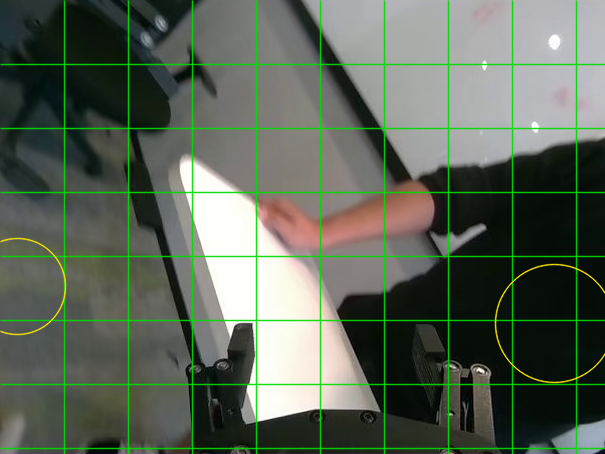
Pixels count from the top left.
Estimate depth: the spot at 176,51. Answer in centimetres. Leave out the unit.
200.2
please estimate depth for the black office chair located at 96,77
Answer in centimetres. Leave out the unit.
114.1
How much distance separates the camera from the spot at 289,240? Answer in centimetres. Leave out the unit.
61.7
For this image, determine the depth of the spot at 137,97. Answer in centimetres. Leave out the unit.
128.6
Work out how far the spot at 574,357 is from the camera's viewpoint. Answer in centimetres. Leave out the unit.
53.8
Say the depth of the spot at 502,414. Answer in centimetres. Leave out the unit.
60.0
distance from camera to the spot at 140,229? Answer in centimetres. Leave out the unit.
165.8
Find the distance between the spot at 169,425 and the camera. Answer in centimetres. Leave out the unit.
125.2
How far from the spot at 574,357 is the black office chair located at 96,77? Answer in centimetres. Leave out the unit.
129.4
